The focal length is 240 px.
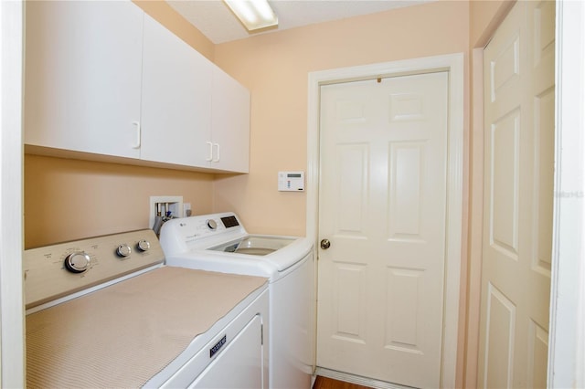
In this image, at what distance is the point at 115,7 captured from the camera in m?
0.93

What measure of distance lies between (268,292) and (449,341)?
131 cm

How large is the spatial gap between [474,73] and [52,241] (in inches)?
92.0

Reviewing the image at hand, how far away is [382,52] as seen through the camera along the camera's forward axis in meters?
1.65

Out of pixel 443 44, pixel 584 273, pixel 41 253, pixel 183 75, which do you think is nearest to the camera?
pixel 584 273

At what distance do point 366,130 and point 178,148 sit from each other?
127 centimetres

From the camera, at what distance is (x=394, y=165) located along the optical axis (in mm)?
1697

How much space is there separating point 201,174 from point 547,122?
6.47ft

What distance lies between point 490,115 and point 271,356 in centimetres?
164

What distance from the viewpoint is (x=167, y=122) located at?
3.86 ft

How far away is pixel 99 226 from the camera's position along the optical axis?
47.4 inches

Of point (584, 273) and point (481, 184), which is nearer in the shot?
point (584, 273)

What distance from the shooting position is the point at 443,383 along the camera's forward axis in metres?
1.55

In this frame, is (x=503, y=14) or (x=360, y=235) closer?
(x=503, y=14)

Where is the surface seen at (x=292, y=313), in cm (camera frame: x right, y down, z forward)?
(0, 64, 128)

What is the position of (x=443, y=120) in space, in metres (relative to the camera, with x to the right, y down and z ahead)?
(1.02, -0.50, 1.60)

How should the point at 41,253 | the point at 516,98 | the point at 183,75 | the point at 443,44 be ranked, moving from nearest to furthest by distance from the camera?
1. the point at 41,253
2. the point at 516,98
3. the point at 183,75
4. the point at 443,44

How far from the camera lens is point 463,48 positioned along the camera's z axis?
4.90ft

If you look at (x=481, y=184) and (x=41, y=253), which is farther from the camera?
(x=481, y=184)

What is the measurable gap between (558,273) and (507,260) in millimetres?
734

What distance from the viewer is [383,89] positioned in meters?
1.72

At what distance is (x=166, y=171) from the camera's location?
1.62m

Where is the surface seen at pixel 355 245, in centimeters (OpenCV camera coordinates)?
(47, 38, 178)
